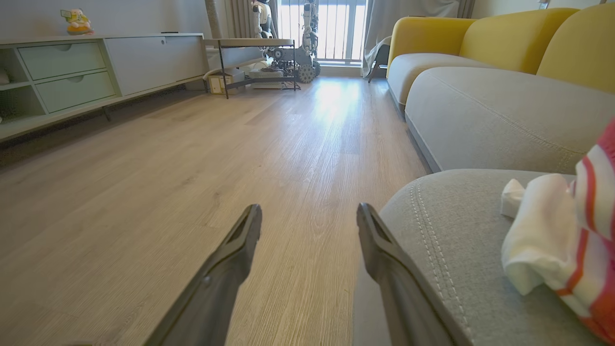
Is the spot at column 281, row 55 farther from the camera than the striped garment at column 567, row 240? Yes
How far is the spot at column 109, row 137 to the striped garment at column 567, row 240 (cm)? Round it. Around 172 centimeters.
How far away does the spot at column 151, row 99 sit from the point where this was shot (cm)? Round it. The camera is 211 centimeters from the spot at column 151, row 99.
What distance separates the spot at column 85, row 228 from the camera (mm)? Somewhere near 670 millimeters.
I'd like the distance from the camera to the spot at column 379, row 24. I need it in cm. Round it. Estimated at 297 centimeters.
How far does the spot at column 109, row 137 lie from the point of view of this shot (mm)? About 1296 millimeters from the camera.
